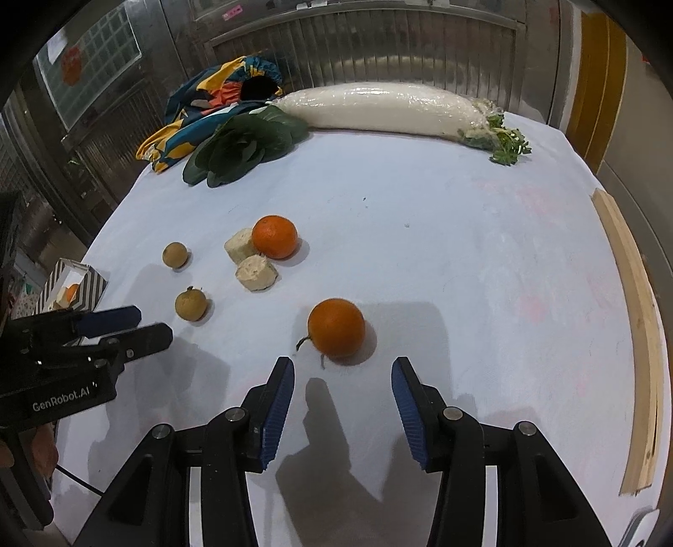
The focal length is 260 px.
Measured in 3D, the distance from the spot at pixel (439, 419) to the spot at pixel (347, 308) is 0.07 meters.
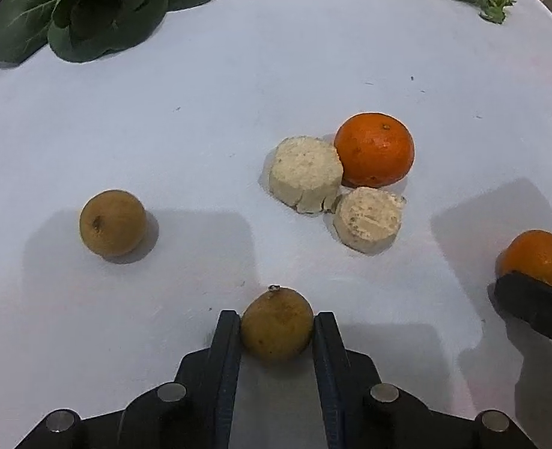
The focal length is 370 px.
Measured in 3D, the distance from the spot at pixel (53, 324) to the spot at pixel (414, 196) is 0.16 meters.
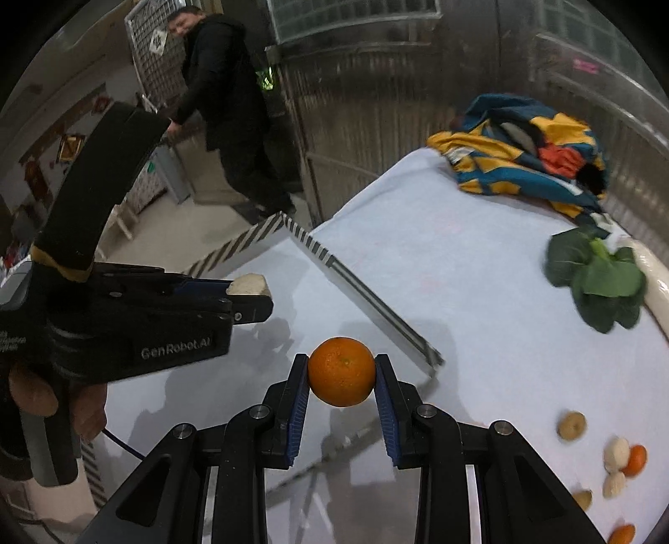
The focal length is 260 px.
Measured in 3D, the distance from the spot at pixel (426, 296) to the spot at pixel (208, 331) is 0.18 meters.
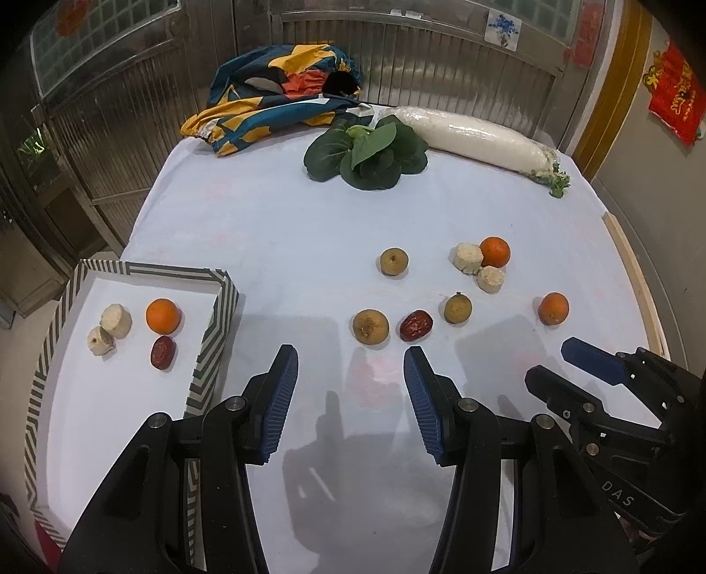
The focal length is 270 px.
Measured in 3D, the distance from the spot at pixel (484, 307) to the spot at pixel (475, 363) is 0.06 meters.
